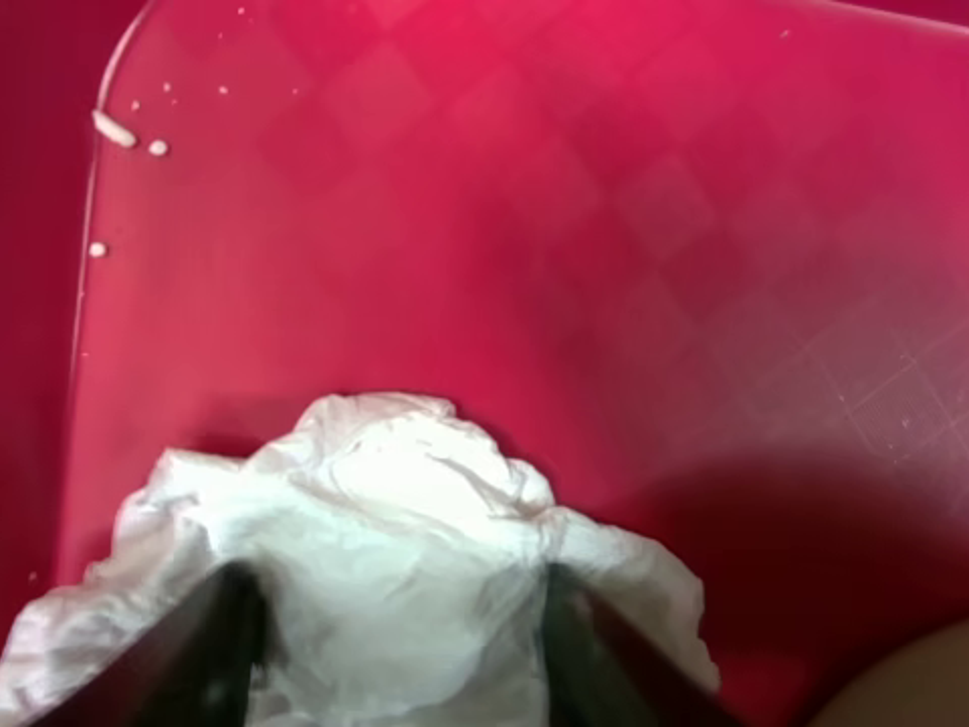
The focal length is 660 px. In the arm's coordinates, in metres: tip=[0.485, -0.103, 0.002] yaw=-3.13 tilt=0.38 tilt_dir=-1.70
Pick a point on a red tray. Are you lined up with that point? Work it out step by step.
Red tray: pixel (649, 223)
Spot straight below the gripper: (393, 596)
Offset right in the image ≈ 0.040 m
Offset up in the image ≈ 0.055 m
Image right, in the arm's axes = (cos(yaw), sin(yaw)) = (cos(-3.13), sin(-3.13)) = (-1.000, -0.012)
Image up, in the arm's axes = (-sin(yaw), cos(yaw)) = (0.012, -1.000)
Move = offset right · image right + offset up · image up = 0.040 · (-1.000, -0.012) + 0.055 · (0.012, -1.000) = (-0.039, -0.055) m
New position = tip + move = (0.485, -0.103) + (-0.039, -0.055) = (0.446, -0.158) m
Length of the move = √((-0.039)² + (-0.055)²) = 0.067 m
Lined up (within 0.02 m)? 0.067 ≥ 0.02, so no
